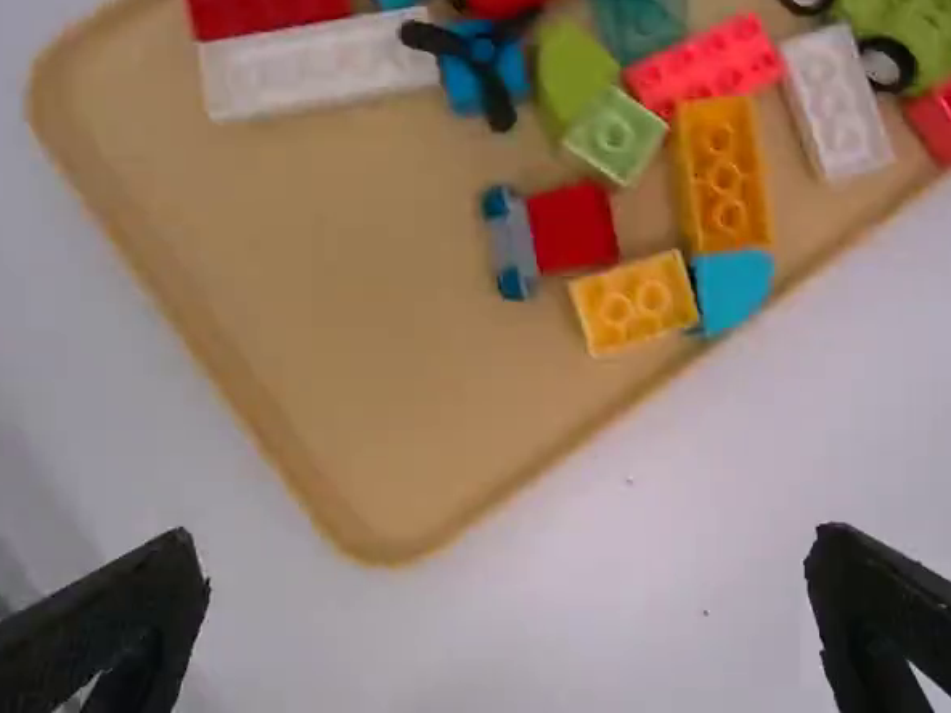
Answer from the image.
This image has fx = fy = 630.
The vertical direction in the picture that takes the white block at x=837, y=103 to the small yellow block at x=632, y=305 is down.
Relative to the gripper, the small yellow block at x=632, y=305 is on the right.
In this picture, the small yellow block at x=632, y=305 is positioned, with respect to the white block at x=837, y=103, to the left.
